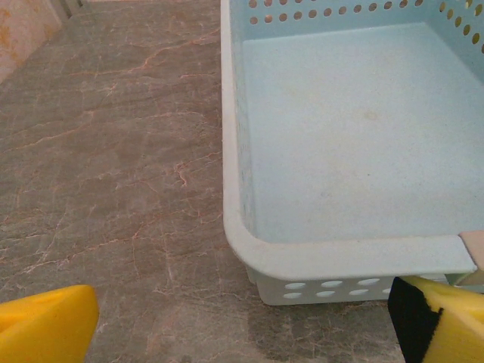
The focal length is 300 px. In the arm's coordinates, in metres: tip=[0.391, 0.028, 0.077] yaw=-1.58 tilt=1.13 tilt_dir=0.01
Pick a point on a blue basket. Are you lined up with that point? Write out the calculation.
Blue basket: at (339, 259)
Where the gripper would land if lowered straight down: (242, 292)
Gap right in the picture ≈ 0.027 m
Gap up in the picture ≈ 0.002 m
Picture right, in the arm's axes = (cos(yaw), sin(yaw)) = (cos(-1.58), sin(-1.58)) = (-0.009, -1.000)
Picture up, in the arm's axes = (-sin(yaw), cos(yaw)) = (1.000, -0.009)
Move = gap right × picture right + gap up × picture up = 0.027 × (-0.009, -1.000) + 0.002 × (1.000, -0.009) = (0.002, -0.027) m
New position = tip + move = (0.391, 0.028) + (0.002, -0.027) = (0.393, 0.001) m
Length of the move = √(0.002² + (-0.027)²) = 0.027 m
Lined up (within 0.02 m)? 0.027 ≥ 0.02, so no
